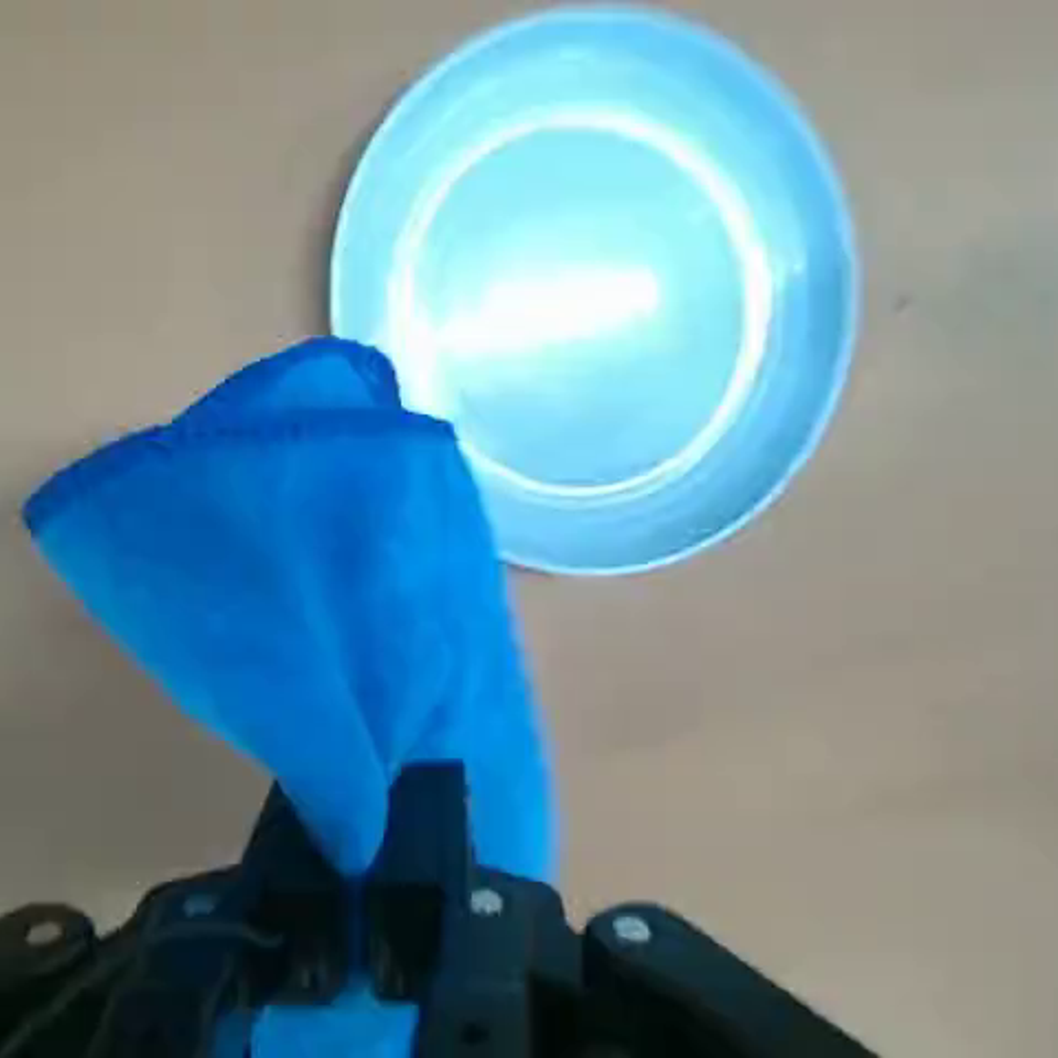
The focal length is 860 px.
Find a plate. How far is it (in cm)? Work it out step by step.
Position in the image: (596, 307)
Edges: (443, 58), (776, 497)
Size in pixels = √((776 - 443)² + (497 - 58)²) = 551 px
Real size ≈ 19.7 cm
Distance from the camera = focal length · real size / size in pixels = 860 · 19.7 / 551 = 30.7 cm
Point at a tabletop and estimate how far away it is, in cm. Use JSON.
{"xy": [1, 199], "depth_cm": 28.5}
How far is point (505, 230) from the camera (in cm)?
31.4
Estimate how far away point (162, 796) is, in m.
0.322
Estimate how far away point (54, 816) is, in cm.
31.6
